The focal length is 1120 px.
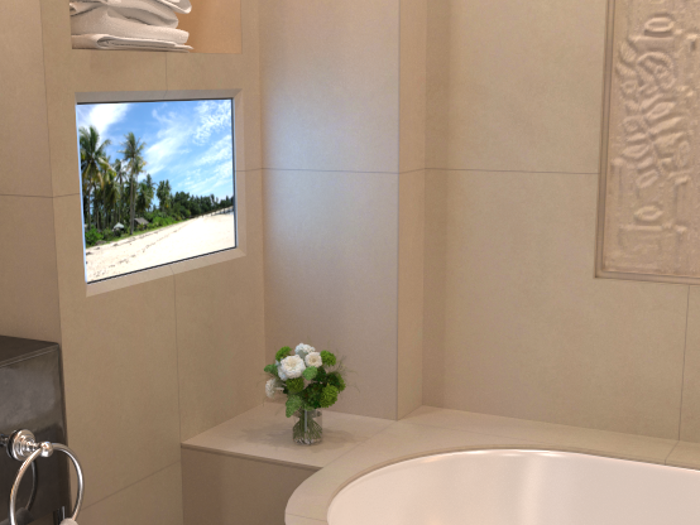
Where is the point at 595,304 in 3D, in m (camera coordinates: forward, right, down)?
(2.61, 0.57, 0.10)

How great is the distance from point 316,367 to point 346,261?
34cm

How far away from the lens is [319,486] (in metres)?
2.27

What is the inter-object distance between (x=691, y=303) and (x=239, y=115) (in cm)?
113

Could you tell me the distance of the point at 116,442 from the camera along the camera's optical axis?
2.34 metres

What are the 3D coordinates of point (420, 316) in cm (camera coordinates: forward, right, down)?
(280, 17, 13)

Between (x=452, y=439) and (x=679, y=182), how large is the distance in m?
0.76

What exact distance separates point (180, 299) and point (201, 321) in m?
0.10

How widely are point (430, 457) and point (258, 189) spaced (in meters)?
0.79

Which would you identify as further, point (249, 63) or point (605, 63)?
point (249, 63)

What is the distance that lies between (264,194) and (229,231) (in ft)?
0.49

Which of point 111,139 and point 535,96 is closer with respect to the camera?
point 111,139

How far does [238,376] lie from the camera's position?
9.03 ft

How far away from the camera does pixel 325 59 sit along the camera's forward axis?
267cm

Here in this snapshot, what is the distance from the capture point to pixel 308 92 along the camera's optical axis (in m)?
2.70

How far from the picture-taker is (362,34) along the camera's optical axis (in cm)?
262

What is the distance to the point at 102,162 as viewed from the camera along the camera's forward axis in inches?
89.6

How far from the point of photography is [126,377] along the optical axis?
2.35 metres

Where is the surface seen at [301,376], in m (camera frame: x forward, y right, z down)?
(2.51, -0.11, 0.26)

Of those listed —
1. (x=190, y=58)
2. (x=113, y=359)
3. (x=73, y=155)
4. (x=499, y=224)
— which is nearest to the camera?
(x=73, y=155)

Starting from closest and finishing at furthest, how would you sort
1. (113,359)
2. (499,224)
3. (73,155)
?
1. (73,155)
2. (113,359)
3. (499,224)

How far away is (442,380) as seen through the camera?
281cm

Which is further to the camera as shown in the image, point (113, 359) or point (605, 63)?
point (605, 63)
